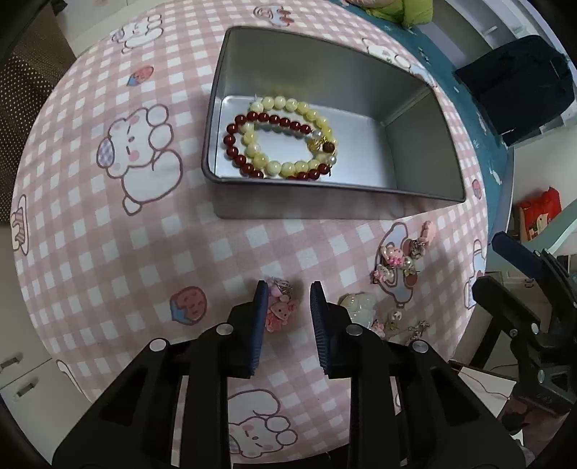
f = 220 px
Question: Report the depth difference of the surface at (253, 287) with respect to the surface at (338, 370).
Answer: approx. 2.6 inches

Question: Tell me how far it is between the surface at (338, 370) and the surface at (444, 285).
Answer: approx. 7.0 inches

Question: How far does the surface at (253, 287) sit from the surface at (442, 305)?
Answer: approx. 7.3 inches

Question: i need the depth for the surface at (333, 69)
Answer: approx. 4.5 inches

